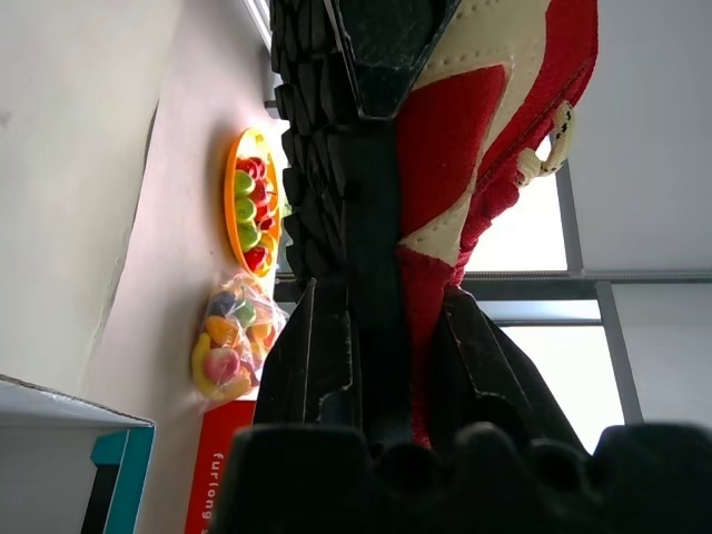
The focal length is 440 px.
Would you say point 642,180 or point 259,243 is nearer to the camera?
point 259,243

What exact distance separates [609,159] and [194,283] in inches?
31.49

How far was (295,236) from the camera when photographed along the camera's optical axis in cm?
11.4

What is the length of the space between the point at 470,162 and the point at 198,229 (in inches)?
16.03

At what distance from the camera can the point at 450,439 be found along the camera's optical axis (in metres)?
0.071

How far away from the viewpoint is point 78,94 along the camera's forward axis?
0.869 ft

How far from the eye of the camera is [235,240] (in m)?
0.494

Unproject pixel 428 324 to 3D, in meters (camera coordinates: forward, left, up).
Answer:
(0.076, -0.014, -0.010)

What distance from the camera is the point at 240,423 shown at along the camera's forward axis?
1.372ft

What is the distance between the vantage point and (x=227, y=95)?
0.522 metres

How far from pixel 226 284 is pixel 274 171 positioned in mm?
214

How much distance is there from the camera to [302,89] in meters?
0.092

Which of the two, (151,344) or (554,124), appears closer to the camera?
(554,124)

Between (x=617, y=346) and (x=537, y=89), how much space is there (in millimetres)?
887

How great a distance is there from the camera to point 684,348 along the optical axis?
0.786 metres

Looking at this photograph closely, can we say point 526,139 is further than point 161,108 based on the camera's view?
No

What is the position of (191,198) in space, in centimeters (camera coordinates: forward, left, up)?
(42.5, 15.4, 6.6)

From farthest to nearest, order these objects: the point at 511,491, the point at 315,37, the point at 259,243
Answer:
the point at 259,243 > the point at 315,37 > the point at 511,491

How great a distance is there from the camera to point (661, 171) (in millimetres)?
808

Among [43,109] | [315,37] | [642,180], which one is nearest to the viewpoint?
[315,37]

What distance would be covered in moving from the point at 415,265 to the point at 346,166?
2.0 cm

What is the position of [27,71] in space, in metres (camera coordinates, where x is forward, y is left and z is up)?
(0.227, 0.169, 0.102)

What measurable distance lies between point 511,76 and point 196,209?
406mm
